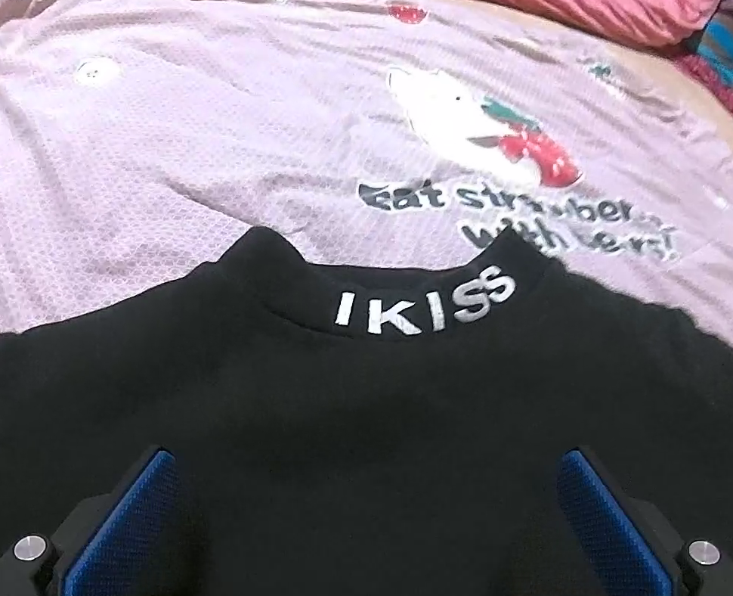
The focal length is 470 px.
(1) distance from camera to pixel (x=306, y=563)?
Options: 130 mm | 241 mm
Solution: 130 mm
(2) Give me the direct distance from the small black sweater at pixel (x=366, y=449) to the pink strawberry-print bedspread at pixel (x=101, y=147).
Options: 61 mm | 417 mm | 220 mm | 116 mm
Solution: 220 mm
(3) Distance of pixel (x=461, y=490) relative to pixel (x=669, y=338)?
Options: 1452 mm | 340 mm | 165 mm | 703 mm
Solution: 165 mm
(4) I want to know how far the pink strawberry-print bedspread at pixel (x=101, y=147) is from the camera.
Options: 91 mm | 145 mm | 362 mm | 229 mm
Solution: 229 mm
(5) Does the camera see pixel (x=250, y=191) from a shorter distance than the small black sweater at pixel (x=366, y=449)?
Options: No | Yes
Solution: No
